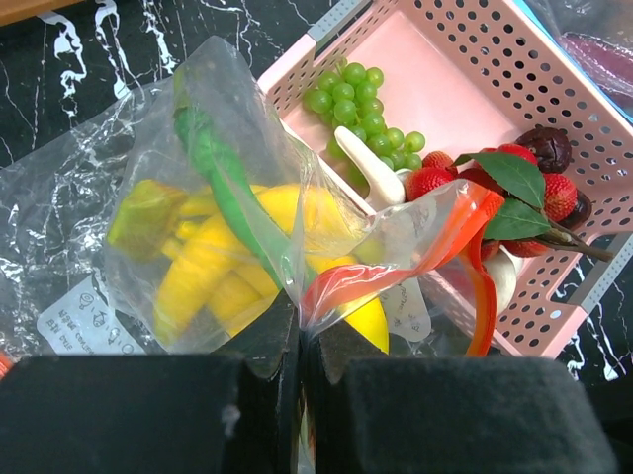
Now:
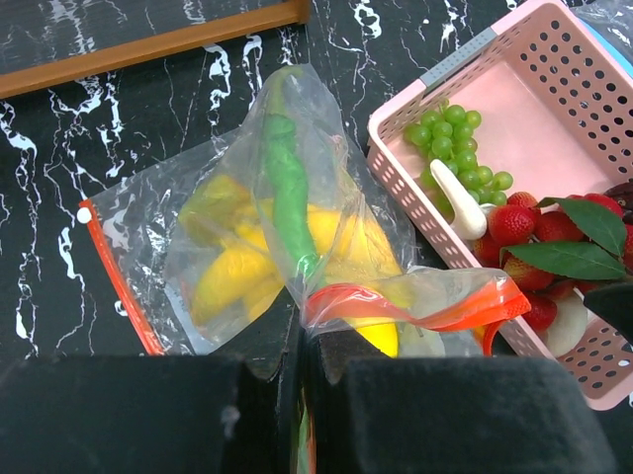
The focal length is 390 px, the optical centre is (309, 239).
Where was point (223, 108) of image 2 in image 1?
[80, 93]
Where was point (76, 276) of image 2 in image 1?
out of view
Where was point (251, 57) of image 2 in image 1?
[107, 27]
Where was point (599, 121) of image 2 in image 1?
[501, 67]
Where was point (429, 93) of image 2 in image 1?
[322, 50]
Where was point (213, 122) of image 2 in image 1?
[70, 113]
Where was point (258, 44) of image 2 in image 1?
[113, 11]
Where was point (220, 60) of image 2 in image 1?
[65, 34]
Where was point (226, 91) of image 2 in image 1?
[82, 72]
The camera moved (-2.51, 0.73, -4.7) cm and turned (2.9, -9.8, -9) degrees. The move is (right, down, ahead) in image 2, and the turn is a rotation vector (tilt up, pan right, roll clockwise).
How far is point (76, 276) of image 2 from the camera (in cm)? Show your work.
In image 1: out of view, so can't triangulate
Estimated depth ≈ 38.3 cm
